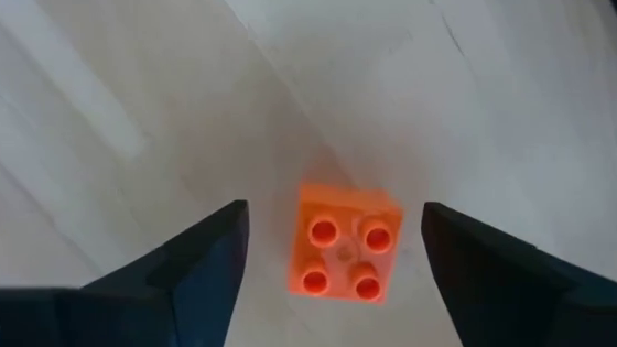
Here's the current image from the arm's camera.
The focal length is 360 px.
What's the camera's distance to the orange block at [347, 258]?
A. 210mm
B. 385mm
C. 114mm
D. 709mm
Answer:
C
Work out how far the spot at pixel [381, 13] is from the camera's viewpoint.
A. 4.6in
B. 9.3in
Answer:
A
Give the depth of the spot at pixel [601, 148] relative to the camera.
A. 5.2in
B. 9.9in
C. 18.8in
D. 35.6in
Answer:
A
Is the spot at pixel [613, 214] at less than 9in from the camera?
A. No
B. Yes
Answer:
B
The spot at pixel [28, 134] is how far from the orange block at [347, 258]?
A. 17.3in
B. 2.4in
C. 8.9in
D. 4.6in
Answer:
D
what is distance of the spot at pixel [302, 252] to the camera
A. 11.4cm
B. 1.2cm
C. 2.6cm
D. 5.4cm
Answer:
A
